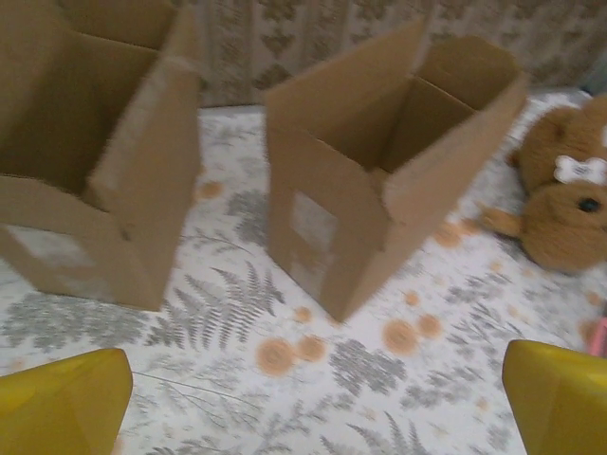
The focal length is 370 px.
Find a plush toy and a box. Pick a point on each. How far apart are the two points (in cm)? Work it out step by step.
Plush toy: at (560, 160), depth ≈ 49.2 cm
Box: at (377, 142), depth ≈ 50.0 cm
Difference across the image ≈ 24.6 cm
Depth difference = 50.0 - 49.2 = 0.8 cm
Distance = √(difference across the image² + depth difference²) = √(24.6² + 0.8²) = 24.6 cm
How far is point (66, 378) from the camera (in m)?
0.08
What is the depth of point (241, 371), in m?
0.39
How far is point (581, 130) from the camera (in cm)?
48.8
